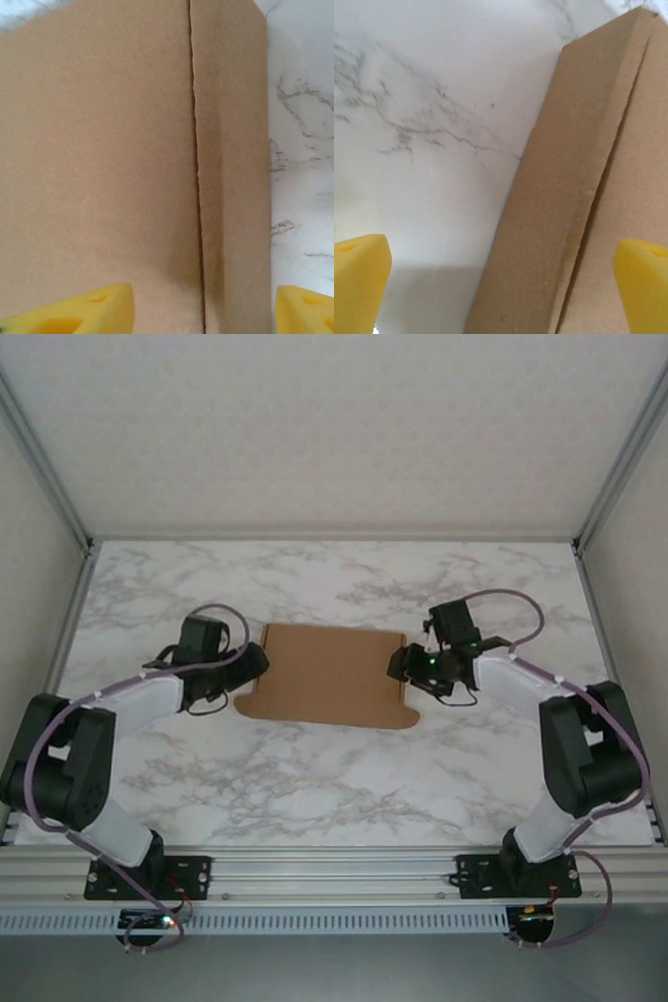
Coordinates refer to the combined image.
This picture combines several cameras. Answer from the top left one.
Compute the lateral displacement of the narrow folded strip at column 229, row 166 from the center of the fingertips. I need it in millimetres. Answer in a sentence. With respect to the gripper tips, the lateral displacement of the narrow folded strip at column 229, row 166 is 8 millimetres to the right.
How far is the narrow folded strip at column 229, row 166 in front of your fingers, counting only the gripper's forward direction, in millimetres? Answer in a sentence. Along the gripper's pointing direction, the narrow folded strip at column 229, row 166 lies ahead of the fingertips by 19 millimetres.
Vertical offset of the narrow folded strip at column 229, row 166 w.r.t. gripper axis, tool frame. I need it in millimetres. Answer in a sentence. The gripper's vertical error to the narrow folded strip at column 229, row 166, expressed in its own frame, is 37 millimetres up.
